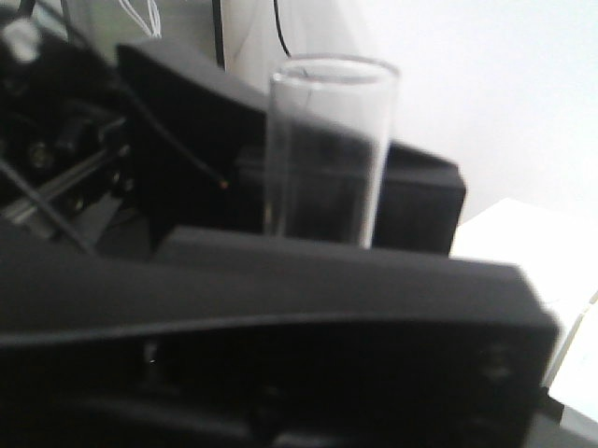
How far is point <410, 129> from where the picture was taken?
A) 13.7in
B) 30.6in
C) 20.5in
B)
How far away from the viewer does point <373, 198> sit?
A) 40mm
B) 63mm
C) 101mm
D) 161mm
C)
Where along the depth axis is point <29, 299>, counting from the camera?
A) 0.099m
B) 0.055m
B)
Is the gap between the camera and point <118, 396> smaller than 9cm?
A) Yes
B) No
A)
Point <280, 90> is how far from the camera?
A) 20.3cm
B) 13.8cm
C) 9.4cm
C)
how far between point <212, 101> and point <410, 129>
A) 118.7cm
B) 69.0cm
B)
